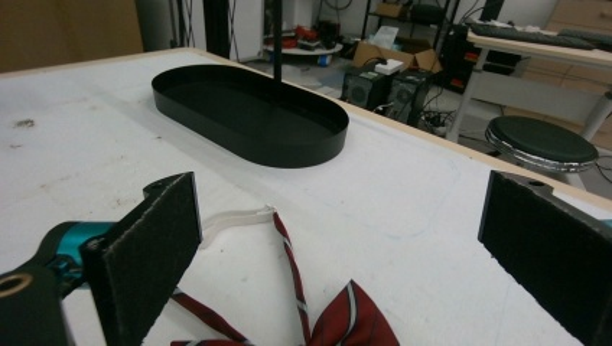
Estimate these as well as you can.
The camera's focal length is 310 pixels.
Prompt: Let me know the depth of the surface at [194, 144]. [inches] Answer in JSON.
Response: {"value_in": 14.2}

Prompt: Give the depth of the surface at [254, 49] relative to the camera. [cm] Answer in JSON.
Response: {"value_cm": 254.7}

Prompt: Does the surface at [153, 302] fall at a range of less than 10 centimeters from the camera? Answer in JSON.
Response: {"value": true}

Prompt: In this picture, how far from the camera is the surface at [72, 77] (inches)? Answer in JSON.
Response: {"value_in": 19.5}

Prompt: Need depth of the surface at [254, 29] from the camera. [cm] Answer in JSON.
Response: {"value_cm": 245.4}

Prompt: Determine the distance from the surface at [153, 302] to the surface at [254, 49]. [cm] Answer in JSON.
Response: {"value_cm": 271.0}

